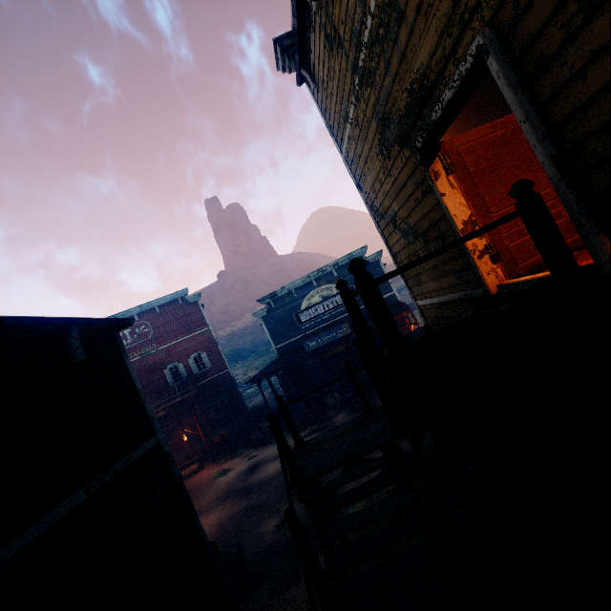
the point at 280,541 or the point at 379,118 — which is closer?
the point at 379,118

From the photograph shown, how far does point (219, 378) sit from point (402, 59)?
25.5m

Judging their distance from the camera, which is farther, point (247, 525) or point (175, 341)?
point (175, 341)

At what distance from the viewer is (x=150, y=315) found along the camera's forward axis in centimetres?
2541

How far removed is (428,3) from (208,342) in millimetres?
25884

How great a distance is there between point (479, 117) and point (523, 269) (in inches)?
212

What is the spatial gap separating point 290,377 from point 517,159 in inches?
820

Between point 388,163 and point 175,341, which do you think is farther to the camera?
point 175,341

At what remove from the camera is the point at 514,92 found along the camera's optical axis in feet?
8.39

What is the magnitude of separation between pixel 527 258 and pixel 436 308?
2.26 meters

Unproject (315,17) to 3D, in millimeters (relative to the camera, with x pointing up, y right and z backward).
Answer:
(5285, 184, -5609)

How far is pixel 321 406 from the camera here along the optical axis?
21.0 m

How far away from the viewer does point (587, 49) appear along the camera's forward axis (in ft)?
6.73

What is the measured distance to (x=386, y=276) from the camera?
269 centimetres

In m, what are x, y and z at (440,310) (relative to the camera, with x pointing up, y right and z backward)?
(-0.11, 2.73, -6.18)

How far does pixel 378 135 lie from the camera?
5.35 metres

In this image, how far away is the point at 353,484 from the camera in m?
10.5

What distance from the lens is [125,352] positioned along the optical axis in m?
5.40

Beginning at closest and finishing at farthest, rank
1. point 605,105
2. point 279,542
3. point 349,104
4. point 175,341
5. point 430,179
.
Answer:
point 605,105 < point 430,179 < point 349,104 < point 279,542 < point 175,341

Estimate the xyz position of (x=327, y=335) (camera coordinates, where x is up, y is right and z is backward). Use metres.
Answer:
(-2.04, 1.52, -20.77)

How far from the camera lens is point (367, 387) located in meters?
20.8

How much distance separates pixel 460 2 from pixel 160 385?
2706cm

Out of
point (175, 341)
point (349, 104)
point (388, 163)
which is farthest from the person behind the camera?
point (175, 341)
